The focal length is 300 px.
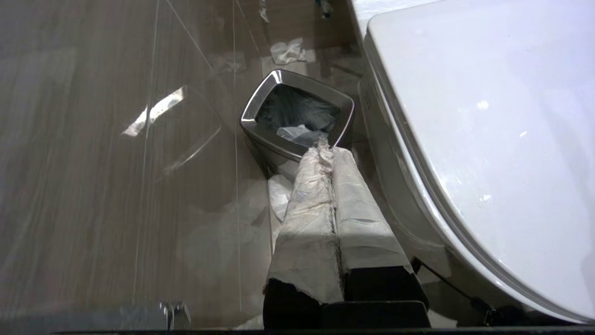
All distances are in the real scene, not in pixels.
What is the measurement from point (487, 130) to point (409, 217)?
0.408 metres

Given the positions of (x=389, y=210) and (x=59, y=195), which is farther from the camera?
(x=389, y=210)

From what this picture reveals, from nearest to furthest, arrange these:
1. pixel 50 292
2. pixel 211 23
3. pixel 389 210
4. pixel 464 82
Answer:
pixel 50 292 < pixel 464 82 < pixel 211 23 < pixel 389 210

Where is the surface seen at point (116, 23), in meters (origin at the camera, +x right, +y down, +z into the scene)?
(-0.185, -0.153, 0.304)

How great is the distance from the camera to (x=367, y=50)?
1.743ft

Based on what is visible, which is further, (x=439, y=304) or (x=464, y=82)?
(x=439, y=304)

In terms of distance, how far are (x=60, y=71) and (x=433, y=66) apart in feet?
1.533

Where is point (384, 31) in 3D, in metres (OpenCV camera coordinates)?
(0.144, -0.235, 0.499)

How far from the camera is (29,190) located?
0.196 metres

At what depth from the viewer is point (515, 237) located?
1.229 ft

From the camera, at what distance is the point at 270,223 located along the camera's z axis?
892 mm

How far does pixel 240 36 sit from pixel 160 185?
2.027 feet

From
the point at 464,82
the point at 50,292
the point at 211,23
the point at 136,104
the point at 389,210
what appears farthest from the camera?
the point at 389,210

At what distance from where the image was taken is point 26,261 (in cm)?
19.0

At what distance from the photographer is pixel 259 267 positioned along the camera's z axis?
2.391ft

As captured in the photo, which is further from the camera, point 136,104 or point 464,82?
point 464,82

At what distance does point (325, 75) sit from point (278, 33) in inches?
8.16

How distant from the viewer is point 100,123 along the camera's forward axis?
269 millimetres

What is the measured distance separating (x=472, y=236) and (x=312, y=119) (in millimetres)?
499

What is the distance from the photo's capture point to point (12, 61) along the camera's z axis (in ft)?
0.635

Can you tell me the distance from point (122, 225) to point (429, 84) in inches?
17.43

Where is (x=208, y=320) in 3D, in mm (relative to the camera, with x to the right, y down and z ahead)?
(-131, 217, 443)

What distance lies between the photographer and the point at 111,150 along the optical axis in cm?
27.9
